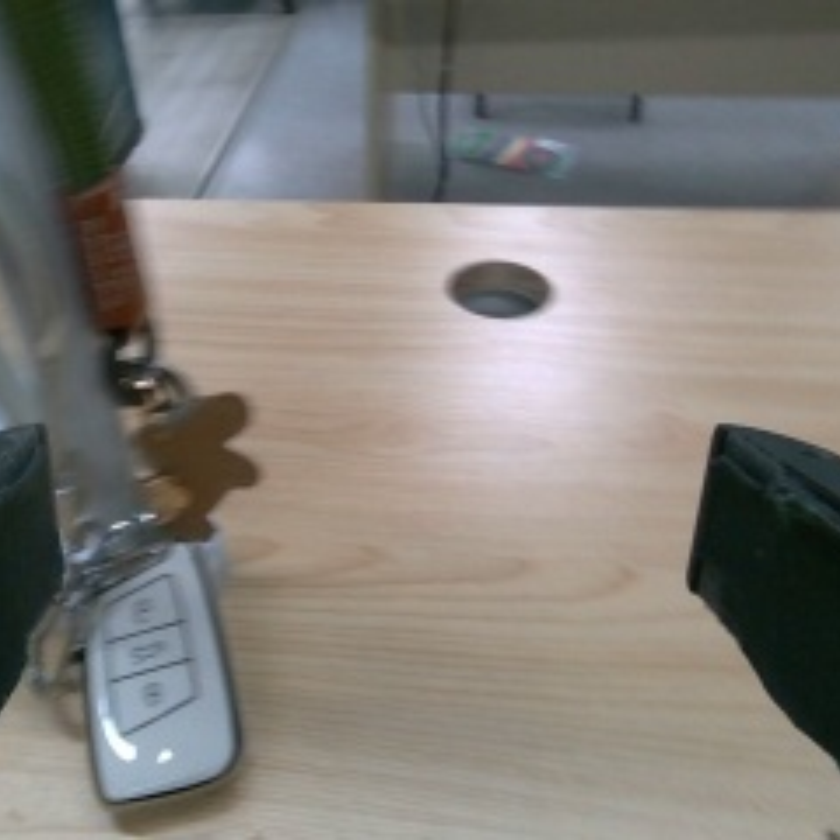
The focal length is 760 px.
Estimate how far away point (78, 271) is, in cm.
16.9
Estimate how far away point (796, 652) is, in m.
0.076
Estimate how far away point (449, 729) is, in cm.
21.1
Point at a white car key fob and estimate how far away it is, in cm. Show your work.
Pixel: (159, 691)
Opposite edges: (139, 574), (173, 792)
Apparent span = √((173 - 139)² + (792 - 574)²) = 221 px
True span ≈ 5.6 cm
Distance = focal length · true span / apparent span = 760 · 5.6 / 221 = 19.3 cm
